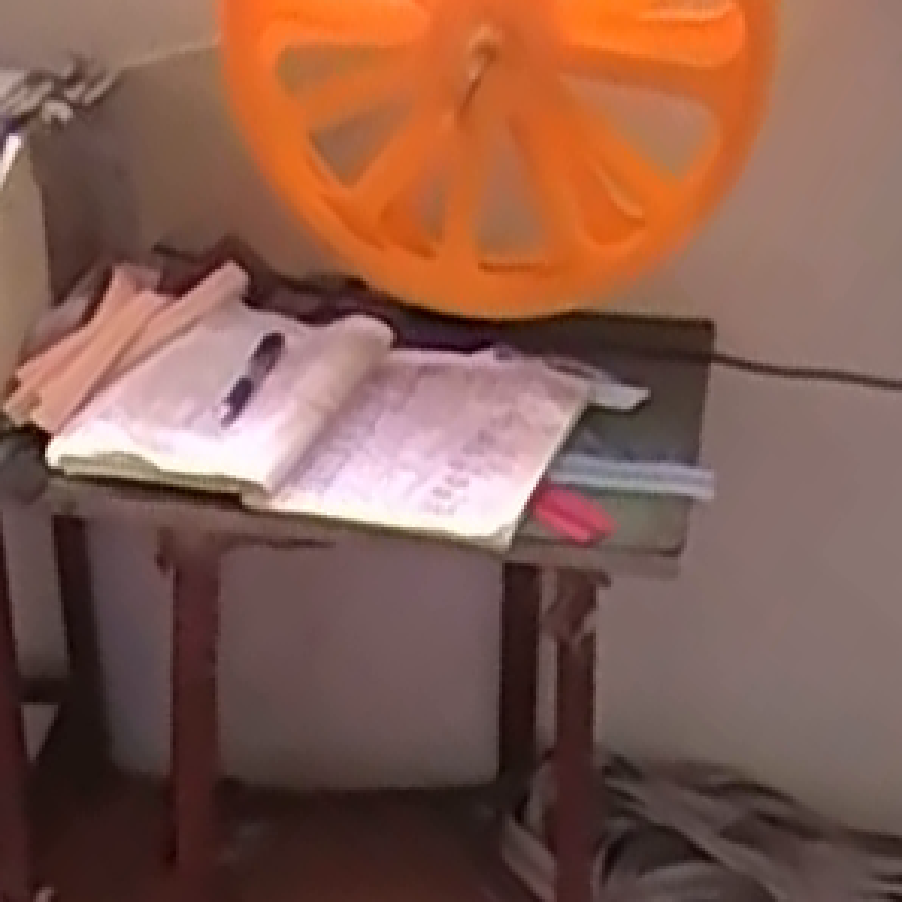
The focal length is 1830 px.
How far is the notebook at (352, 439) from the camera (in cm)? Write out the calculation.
Edge pixels: (98, 394), (548, 470)
True size ≈ 30.7 cm
Size in the image = √((548 − 98)² + (470 − 394)²) = 456 px
Depth = focal length × true size ÷ size in the image = 1830 × 30.7 ÷ 456 = 123.2 cm
